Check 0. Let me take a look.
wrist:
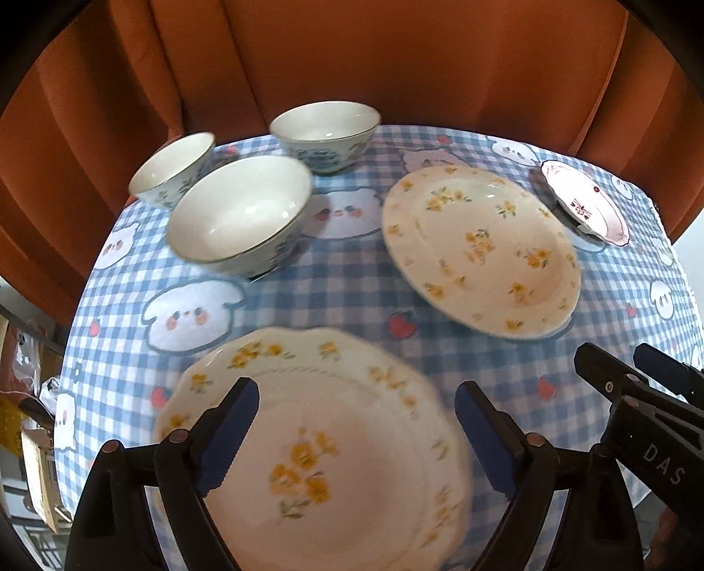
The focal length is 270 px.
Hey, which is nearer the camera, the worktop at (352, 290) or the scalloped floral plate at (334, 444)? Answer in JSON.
{"value": "scalloped floral plate"}
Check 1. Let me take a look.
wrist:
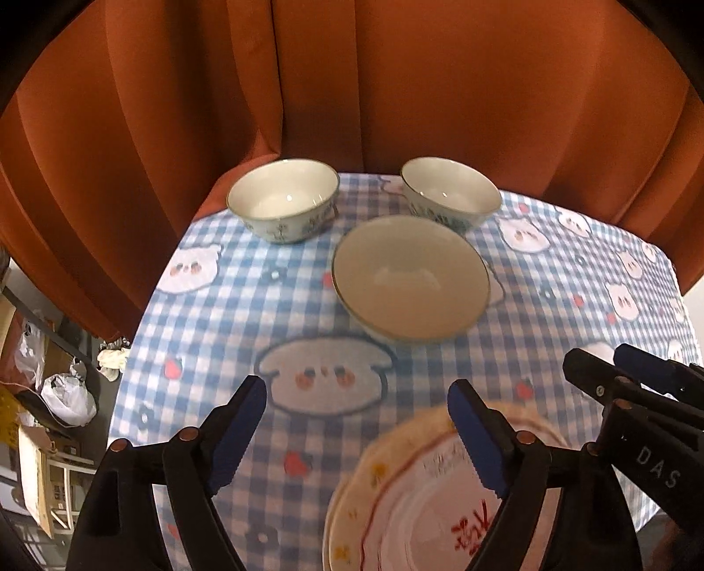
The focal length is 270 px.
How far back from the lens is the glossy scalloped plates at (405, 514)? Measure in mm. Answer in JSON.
{"value_mm": 141}
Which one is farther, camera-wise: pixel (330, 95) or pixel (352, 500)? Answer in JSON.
{"value": "pixel (330, 95)"}
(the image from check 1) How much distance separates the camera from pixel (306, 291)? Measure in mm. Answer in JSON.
{"value_mm": 278}
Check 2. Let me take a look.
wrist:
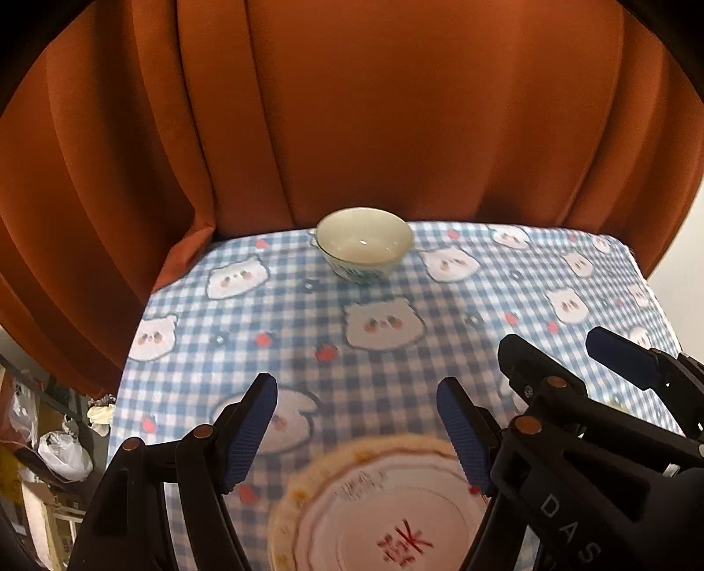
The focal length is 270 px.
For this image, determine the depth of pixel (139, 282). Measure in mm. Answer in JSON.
{"value_mm": 399}
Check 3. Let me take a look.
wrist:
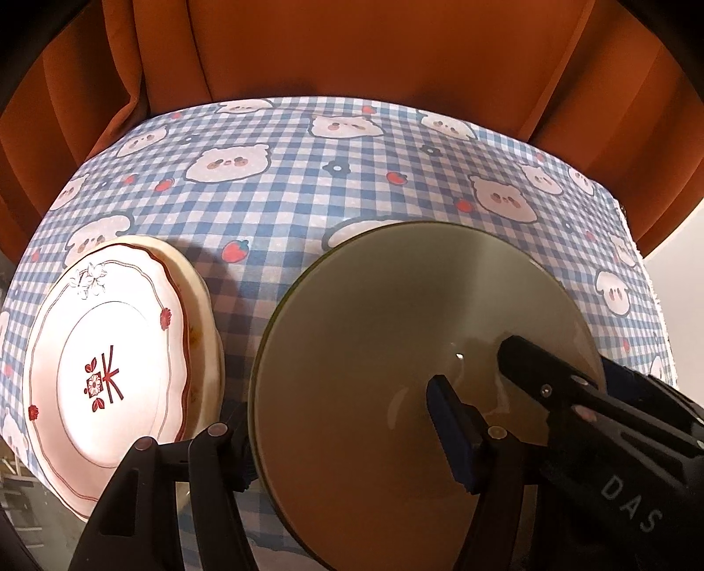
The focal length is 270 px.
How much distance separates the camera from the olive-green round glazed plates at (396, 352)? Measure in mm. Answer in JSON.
{"value_mm": 114}
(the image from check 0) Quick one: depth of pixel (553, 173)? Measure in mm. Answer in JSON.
{"value_mm": 293}
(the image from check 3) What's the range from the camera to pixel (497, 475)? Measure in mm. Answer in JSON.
{"value_mm": 53}
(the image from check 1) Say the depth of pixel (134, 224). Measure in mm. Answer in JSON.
{"value_mm": 367}
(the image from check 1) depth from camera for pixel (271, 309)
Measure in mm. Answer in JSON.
{"value_mm": 265}
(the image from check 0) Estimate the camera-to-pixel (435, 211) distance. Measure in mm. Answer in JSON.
{"value_mm": 254}
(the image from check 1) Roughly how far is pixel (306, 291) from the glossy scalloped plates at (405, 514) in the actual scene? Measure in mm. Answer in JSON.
{"value_mm": 225}
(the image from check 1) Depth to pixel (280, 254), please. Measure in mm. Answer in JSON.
{"value_mm": 305}
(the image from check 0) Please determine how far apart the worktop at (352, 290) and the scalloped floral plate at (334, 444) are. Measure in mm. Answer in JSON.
{"value_mm": 124}
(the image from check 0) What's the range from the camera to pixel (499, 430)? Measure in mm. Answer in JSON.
{"value_mm": 73}
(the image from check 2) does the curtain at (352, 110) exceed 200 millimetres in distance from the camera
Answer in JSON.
{"value": true}
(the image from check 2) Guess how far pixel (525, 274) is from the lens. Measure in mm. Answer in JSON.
{"value_mm": 403}
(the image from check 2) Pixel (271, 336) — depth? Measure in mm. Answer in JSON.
{"value_mm": 324}
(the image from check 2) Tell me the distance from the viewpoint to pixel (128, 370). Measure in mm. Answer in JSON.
{"value_mm": 278}
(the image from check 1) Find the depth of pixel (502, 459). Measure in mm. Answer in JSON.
{"value_mm": 62}
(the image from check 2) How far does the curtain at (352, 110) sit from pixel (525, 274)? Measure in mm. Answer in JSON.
{"value_mm": 380}
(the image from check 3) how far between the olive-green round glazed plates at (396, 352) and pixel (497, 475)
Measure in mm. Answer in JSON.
{"value_mm": 68}
